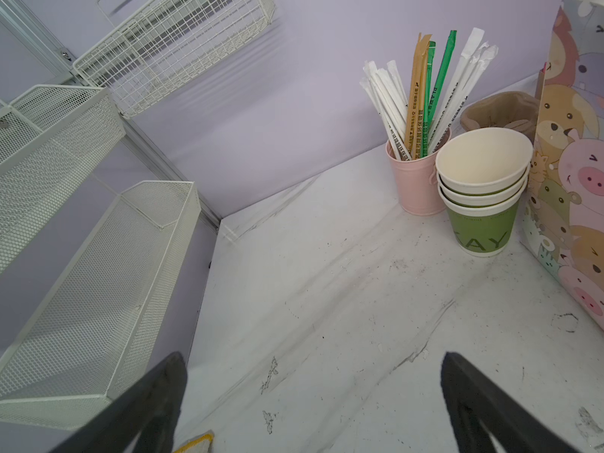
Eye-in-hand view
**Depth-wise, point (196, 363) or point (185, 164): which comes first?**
Point (196, 363)

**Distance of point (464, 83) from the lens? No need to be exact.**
318 mm

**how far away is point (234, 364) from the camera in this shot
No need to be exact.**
429 mm

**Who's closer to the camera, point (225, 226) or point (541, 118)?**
Point (541, 118)

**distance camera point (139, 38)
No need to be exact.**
460 mm

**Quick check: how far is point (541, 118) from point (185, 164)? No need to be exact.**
672 mm

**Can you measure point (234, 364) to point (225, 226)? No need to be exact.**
357 mm

